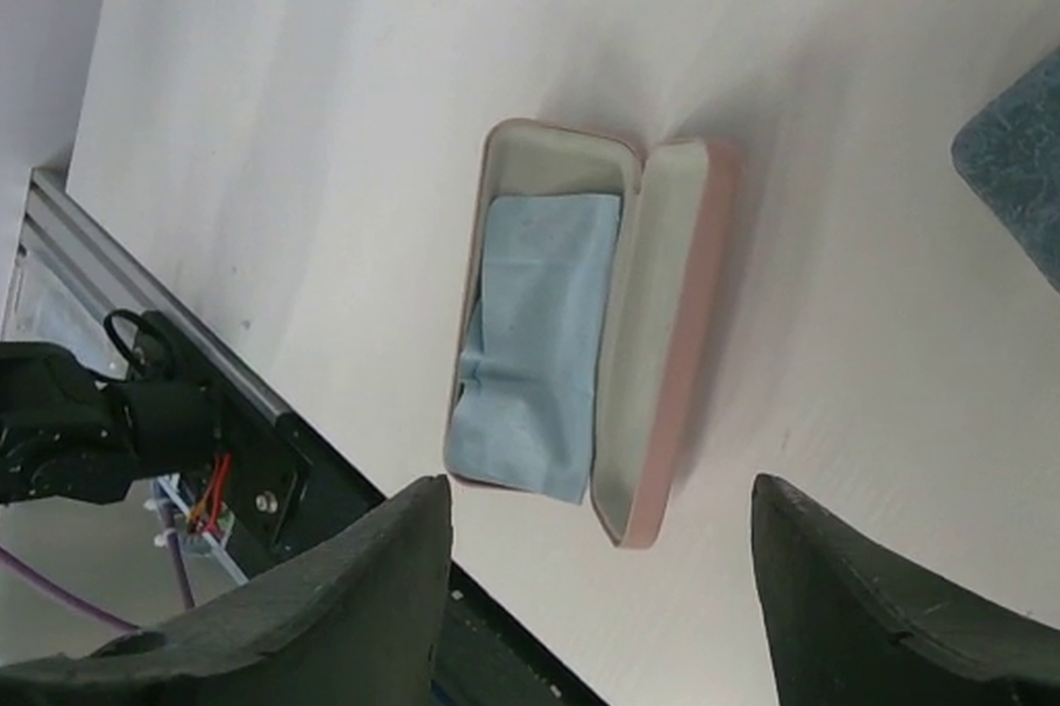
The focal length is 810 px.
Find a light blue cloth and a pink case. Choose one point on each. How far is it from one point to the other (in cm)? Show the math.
Light blue cloth: at (520, 427), depth ≈ 36.8 cm
Pink case: at (675, 189), depth ≈ 31.4 cm
Offset across the image ≈ 11.5 cm
Depth offset = 36.8 − 31.4 = 5.4 cm
Straight-line distance = √(offset across the image² + depth offset²) = √(11.5² + 5.4²) = 12.7 cm
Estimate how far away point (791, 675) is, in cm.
11.2
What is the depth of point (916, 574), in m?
0.094
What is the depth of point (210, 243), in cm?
55.0
